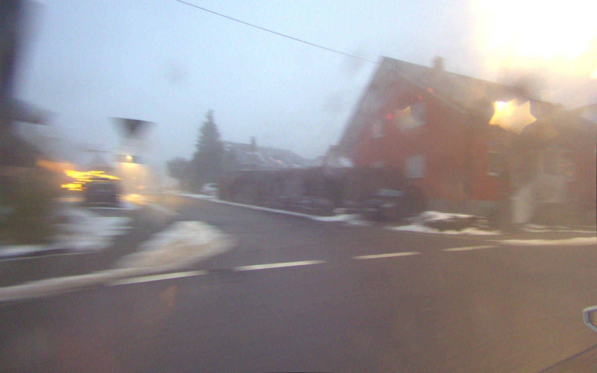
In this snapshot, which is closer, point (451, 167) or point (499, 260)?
point (499, 260)

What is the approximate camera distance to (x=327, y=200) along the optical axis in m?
13.9

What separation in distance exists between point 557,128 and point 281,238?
18230 mm

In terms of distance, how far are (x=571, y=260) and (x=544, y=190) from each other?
9.88 metres

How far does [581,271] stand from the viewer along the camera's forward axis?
5.82 meters

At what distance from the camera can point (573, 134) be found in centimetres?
1792

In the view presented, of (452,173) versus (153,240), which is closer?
(153,240)

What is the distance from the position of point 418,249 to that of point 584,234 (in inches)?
314

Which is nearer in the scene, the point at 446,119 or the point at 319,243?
the point at 319,243

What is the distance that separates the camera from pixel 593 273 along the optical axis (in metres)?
5.63

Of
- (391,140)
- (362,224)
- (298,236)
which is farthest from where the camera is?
(391,140)

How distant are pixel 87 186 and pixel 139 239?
9558mm

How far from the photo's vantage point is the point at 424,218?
11.0 meters

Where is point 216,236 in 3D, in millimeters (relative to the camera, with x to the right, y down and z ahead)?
(-2178, 1185, 7917)

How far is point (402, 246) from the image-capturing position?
25.0 ft

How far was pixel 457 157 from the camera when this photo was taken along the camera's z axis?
578 inches

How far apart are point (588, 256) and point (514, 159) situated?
425 inches

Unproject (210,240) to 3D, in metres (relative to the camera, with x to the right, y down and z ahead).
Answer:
(-2.12, 1.18, 7.24)

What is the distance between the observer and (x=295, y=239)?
799 cm

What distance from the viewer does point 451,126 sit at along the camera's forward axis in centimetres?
1504

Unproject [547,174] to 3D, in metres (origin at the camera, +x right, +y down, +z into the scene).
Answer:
(11.78, -0.65, 14.62)

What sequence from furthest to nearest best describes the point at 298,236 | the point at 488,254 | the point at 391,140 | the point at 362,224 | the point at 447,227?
the point at 391,140 → the point at 362,224 → the point at 447,227 → the point at 298,236 → the point at 488,254

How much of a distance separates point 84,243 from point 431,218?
1006 centimetres
